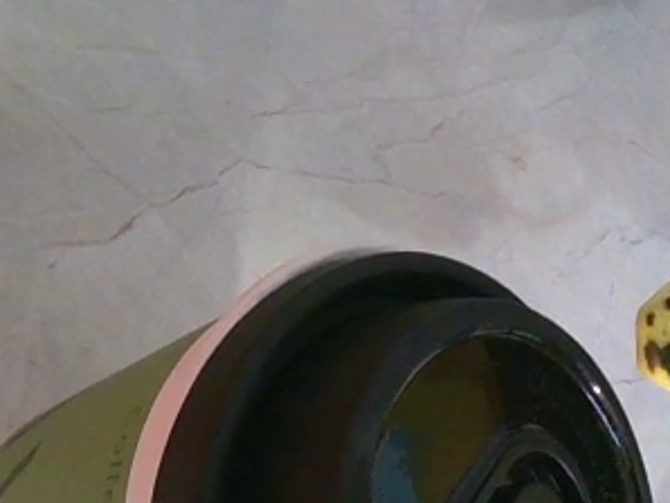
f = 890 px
Query: If I'm looking through this camera, how far away is point (509, 46) (centimeters)? Roughly is fine. Spell it out.
Result: thirty-nine centimetres
Query: Depth order question: does point (37, 355) come after point (311, 212) going away from the camera? Return a boolean.
Result: false
Query: Point (147, 409) closer than point (291, 454)? Return a boolean.
Result: false
Query: Is the gap between the camera and point (590, 474) smaller than 10 centimetres? Return a boolean.
Result: false
Query: Checking: how far is point (329, 43) from my camera right now (centimeters)? Roughly is fine. Spell it out.
Result: thirty-one centimetres
